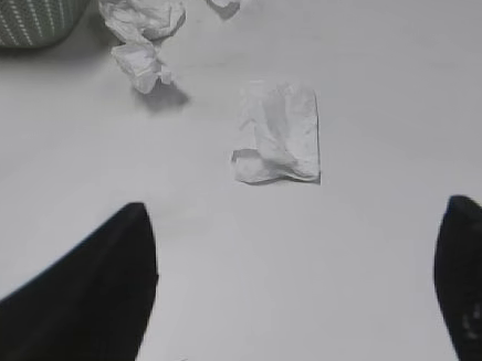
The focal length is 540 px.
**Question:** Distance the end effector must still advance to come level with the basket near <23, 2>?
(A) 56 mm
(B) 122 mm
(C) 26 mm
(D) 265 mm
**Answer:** D

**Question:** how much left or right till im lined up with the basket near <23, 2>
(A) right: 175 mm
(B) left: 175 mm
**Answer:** B

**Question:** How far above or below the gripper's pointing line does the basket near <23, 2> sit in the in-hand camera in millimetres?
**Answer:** up: 2 mm

